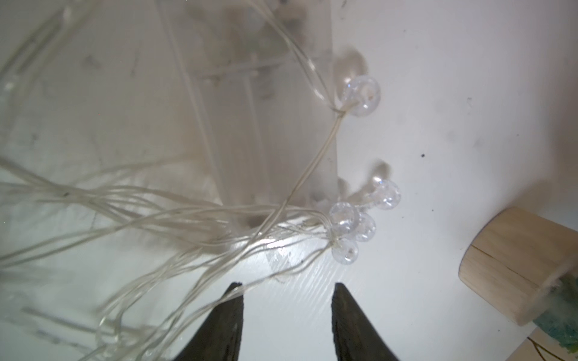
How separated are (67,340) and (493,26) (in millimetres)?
265

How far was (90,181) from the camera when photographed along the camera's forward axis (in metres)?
0.074

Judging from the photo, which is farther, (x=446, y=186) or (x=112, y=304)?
(x=446, y=186)

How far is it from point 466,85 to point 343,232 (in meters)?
0.111

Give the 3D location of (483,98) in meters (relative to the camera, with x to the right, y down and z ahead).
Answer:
(0.126, -0.050, 0.130)

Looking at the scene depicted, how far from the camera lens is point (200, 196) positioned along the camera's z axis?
9.0 centimetres

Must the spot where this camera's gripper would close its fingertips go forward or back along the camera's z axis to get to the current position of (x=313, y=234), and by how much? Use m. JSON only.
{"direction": "forward", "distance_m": 0.027}

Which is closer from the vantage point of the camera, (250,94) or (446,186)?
(250,94)

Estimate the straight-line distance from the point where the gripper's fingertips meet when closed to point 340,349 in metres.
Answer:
0.029

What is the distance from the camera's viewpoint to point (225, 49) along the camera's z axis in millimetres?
74

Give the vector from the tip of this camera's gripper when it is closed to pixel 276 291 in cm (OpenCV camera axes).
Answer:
(-0.8, 1.7, 3.4)

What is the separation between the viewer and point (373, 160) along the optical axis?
0.117 m

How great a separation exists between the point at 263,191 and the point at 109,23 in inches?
3.01

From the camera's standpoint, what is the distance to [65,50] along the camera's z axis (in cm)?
6.0

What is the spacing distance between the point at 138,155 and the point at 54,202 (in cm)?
3.3

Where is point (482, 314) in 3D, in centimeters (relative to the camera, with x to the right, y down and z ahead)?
(29.2, 19.0, 30.2)

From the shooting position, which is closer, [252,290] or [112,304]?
[112,304]

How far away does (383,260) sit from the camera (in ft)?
0.521

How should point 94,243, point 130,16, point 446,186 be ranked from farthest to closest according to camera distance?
point 446,186, point 94,243, point 130,16

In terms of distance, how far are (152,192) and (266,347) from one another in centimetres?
13.4

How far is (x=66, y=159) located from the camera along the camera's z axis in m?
0.070

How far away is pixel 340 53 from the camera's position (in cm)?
8.9

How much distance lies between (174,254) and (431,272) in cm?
22.2

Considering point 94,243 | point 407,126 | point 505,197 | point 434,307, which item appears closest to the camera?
point 94,243

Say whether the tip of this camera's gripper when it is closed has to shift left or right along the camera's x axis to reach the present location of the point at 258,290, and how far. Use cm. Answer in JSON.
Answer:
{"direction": "left", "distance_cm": 1.9}

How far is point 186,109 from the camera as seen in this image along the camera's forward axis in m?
0.077

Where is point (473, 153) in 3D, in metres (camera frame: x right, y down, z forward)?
(0.136, -0.018, 0.148)
